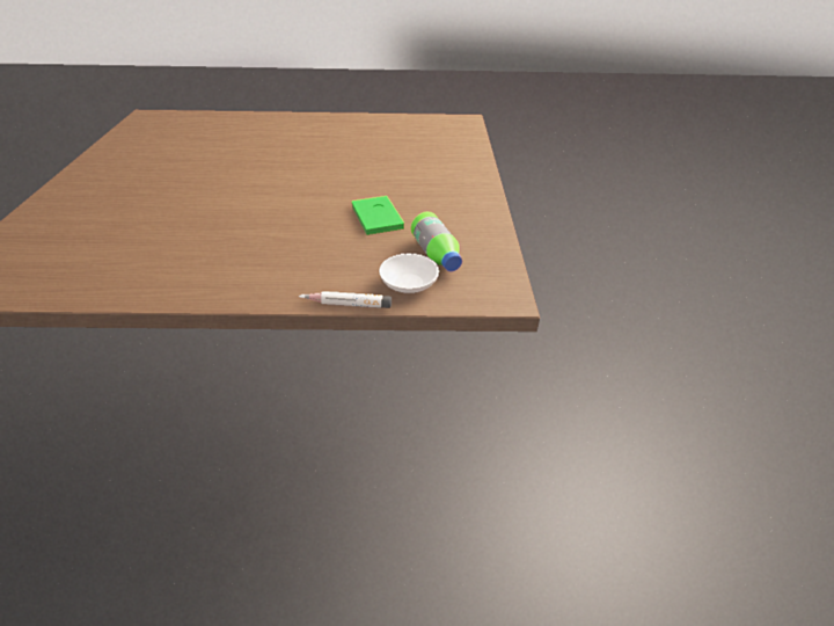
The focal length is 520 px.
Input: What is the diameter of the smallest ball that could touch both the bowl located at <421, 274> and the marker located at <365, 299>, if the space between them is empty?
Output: about 1.4 cm
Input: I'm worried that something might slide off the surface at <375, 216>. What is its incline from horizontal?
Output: about 1 degree
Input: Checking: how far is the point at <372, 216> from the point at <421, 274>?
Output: about 18.9 cm
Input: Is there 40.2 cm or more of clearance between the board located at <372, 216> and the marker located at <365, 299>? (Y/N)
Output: N
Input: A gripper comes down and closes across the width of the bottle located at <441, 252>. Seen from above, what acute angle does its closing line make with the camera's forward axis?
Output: about 69 degrees
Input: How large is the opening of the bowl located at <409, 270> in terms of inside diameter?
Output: about 8.7 cm
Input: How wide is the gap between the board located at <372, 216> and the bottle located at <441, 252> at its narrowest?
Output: about 4.1 cm
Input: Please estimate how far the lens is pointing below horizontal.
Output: about 40 degrees
